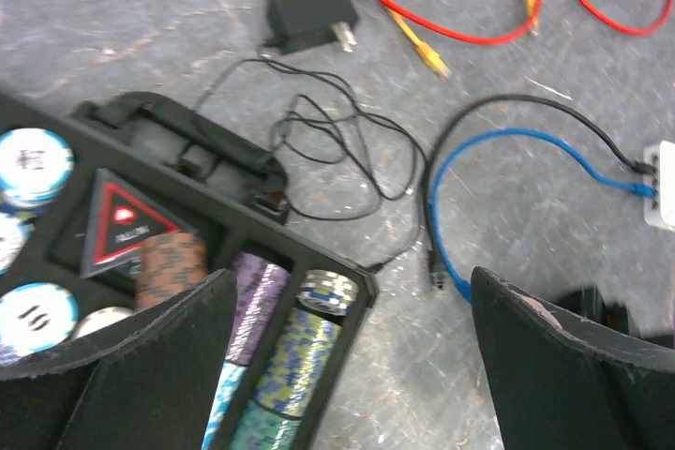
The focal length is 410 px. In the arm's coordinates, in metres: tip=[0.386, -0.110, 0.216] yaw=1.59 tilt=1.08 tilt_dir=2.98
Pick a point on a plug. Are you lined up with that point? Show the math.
Plug: pixel (310, 23)
Going straight down, the gripper lands at: (289, 286)
Gap right in the picture ~ 0.015 m
Gap up in the picture ~ 0.221 m
Picture right, in the arm's axes = (cos(yaw), sin(yaw)) = (cos(1.59), sin(1.59)) = (-0.019, 1.000)
Picture up, in the arm's axes = (-sin(yaw), cos(yaw)) = (-1.000, -0.019)
Move = gap right * picture right + gap up * picture up = 0.015 * (-0.019, 1.000) + 0.221 * (-1.000, -0.019) = (-0.221, 0.011) m
Goal = tip + move = (0.386, -0.110) + (-0.221, 0.011) = (0.165, -0.099) m
Distance to move = sqrt((-0.221)**2 + 0.011**2) = 0.221 m
Lined up (within 0.02 m)? 0.221 >= 0.02, so no
